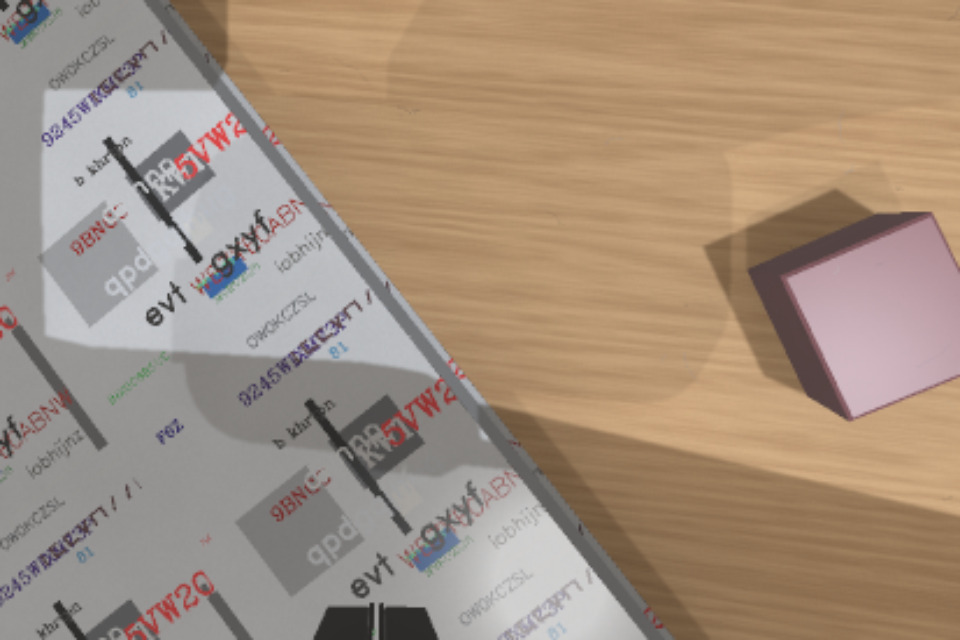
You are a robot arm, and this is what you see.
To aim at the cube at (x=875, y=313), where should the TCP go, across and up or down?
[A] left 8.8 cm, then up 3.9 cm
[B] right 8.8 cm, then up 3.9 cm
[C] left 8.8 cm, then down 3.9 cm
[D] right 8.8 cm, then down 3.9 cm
[B] right 8.8 cm, then up 3.9 cm
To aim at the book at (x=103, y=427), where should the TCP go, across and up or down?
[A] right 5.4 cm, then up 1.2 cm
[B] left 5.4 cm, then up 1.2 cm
[B] left 5.4 cm, then up 1.2 cm
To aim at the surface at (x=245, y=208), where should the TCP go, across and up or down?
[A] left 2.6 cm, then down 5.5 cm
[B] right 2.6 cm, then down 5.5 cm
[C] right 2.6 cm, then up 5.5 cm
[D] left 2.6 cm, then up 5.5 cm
[D] left 2.6 cm, then up 5.5 cm
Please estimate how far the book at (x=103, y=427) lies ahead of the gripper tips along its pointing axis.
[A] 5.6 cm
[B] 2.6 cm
[A] 5.6 cm
